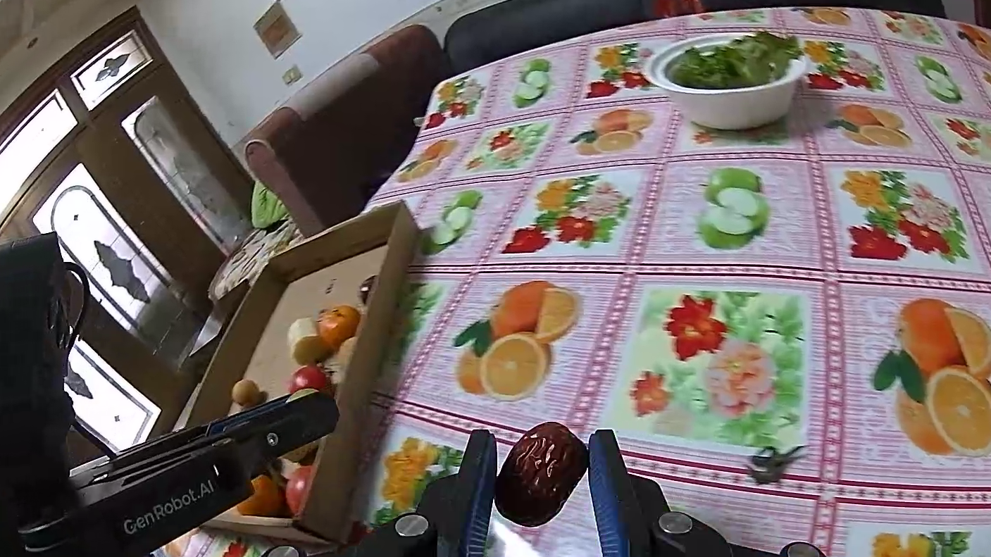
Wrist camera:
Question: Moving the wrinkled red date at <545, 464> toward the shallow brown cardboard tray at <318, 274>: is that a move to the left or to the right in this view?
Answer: left

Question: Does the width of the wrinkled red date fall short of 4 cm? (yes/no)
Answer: yes

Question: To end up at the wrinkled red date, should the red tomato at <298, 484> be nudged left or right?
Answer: right

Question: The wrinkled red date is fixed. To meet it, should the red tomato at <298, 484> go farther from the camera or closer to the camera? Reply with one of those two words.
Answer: closer

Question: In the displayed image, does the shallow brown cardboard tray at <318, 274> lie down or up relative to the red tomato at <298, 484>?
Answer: up

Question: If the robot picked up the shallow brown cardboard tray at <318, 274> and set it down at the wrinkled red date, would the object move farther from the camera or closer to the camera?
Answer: closer

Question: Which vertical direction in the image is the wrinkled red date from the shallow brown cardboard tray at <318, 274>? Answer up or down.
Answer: down

